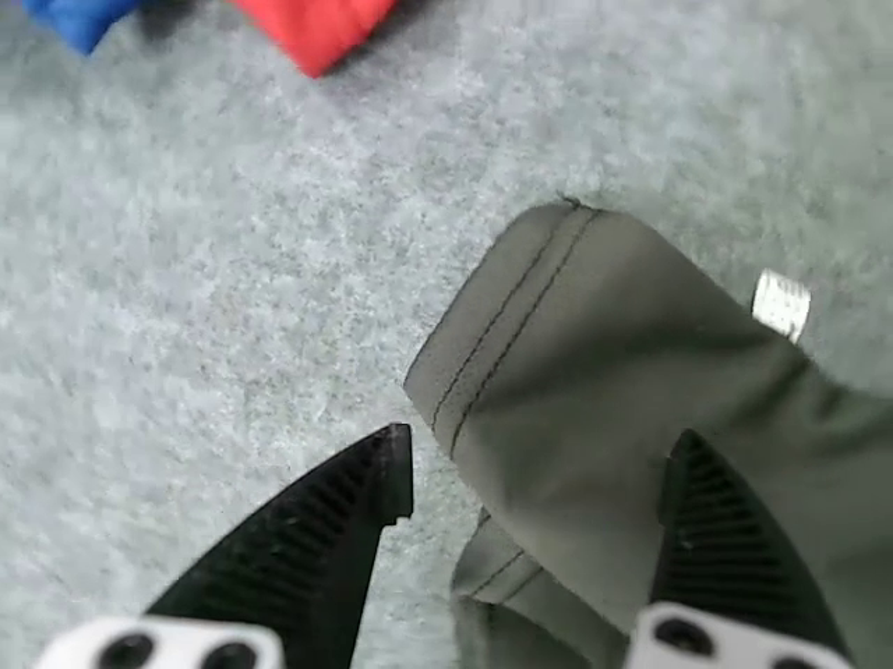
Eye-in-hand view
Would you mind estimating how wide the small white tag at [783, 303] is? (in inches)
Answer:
0.6 in
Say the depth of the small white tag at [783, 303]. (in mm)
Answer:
159 mm
